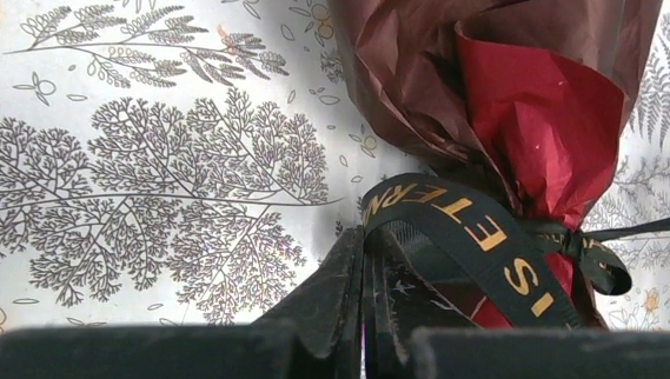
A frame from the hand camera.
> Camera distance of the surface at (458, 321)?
I'd estimate 7.6cm.
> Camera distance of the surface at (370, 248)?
I'd estimate 12.3cm.
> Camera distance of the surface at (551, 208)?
I'd estimate 23.1cm.
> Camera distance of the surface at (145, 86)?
I'd estimate 22.0cm.
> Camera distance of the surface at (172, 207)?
I'd estimate 22.4cm.
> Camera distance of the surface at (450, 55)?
I'd estimate 23.1cm.
